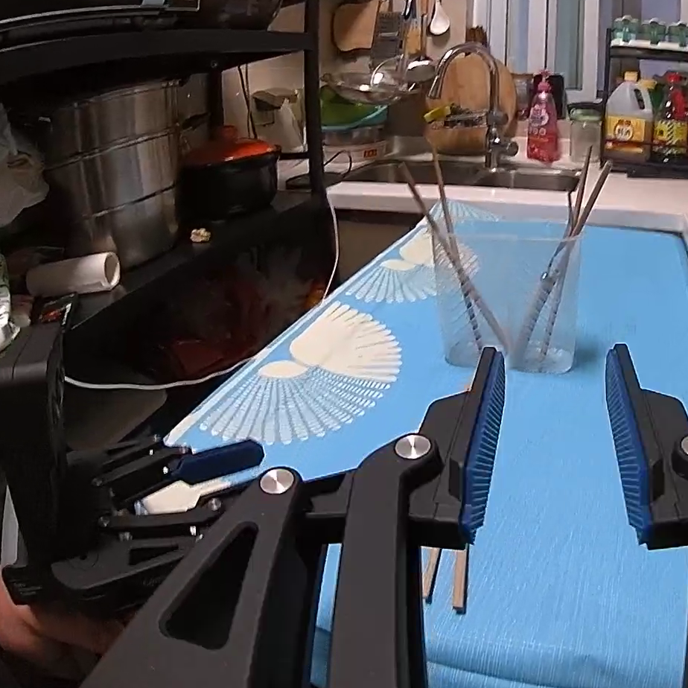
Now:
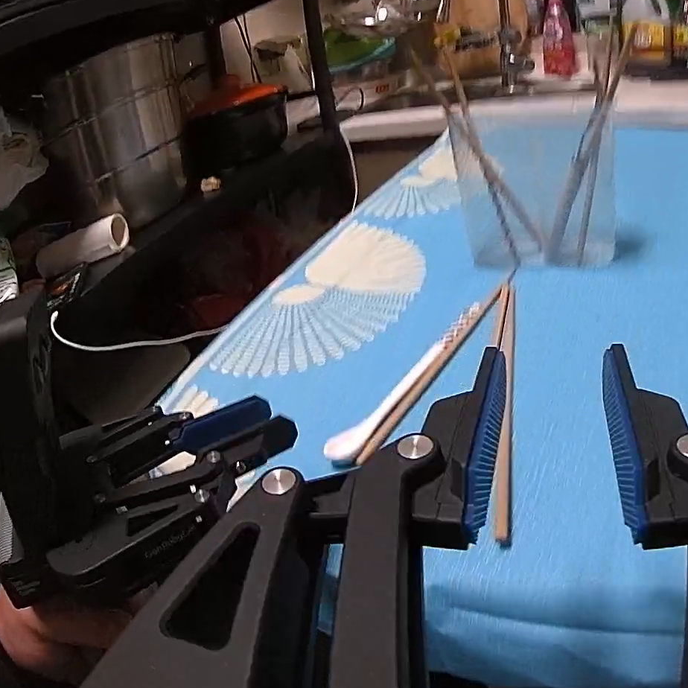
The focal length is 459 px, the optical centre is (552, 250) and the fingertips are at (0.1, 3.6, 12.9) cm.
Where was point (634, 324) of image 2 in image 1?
[587, 431]
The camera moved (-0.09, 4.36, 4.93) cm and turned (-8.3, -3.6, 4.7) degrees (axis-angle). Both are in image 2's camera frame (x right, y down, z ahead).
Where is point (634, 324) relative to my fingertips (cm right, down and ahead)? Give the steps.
Same point in image 1: (587, 431)
Lens distortion: too large to triangulate
Depth by eye ≈ 36.0 cm
Right of the camera = (x - centre x) × depth / focal length = (634 - 552) × 36.0 / 459 = 6.4 cm
Down from the camera = (y - centre y) × depth / focal length = (324 - 250) × 36.0 / 459 = 5.8 cm
From the fingertips = (right, down, depth) - fingertips = (6.4, 5.8, 36.0) - (0.1, 3.6, 12.9) = (6.3, 2.2, 23.1) cm
Is that point where the fingertips would close? no
